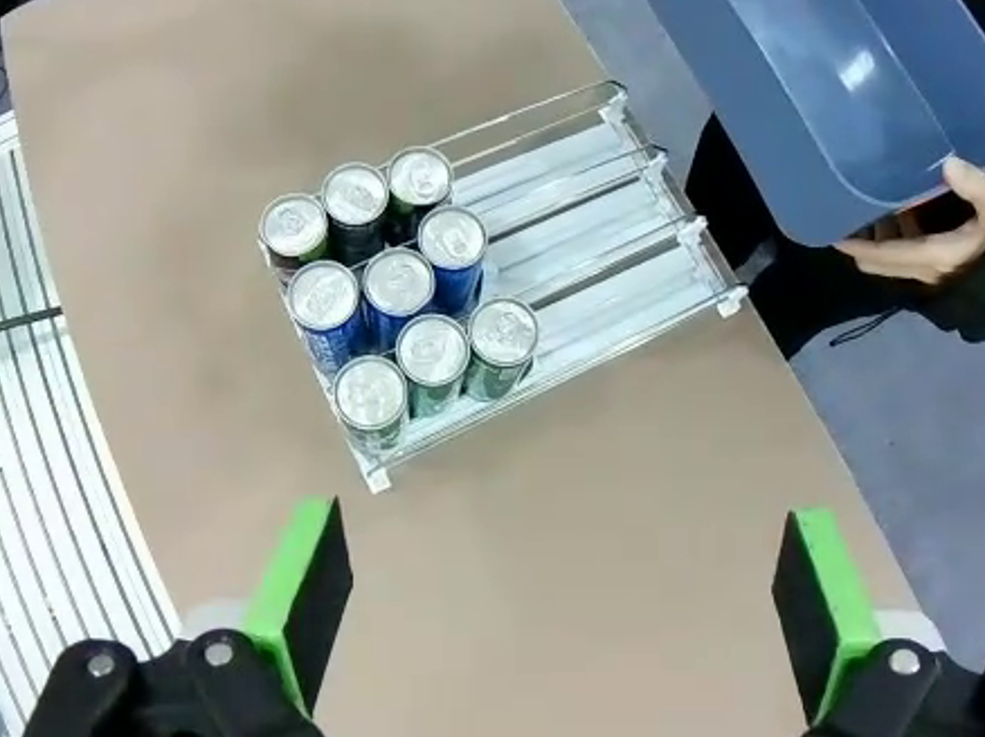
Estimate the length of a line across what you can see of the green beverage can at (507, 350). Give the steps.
Physical span: about 4.5 cm
Edges: (472, 349), (535, 352)
Apparent span = sqrt((535 - 472)^2 + (352 - 349)^2) = 63 px
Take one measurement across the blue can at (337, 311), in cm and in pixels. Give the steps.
Physical span: about 4.5 cm
Edges: (300, 329), (358, 302)
Apparent span = sqrt((358 - 300)^2 + (329 - 302)^2) = 64 px
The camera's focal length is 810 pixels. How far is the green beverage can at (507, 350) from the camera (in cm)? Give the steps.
Depth = focal length * physical span / apparent span = 810 * 4.5 / 63 = 57.9 cm
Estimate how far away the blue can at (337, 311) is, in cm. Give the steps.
Depth = focal length * physical span / apparent span = 810 * 4.5 / 64 = 57.0 cm
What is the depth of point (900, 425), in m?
1.722
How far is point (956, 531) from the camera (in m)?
1.672
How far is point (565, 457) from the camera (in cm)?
68.9
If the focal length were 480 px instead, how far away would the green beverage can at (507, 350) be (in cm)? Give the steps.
Depth = focal length * physical span / apparent span = 480 * 4.5 / 63 = 34.3 cm
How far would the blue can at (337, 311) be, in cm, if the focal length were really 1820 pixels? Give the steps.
Depth = focal length * physical span / apparent span = 1820 * 4.5 / 64 = 128.0 cm
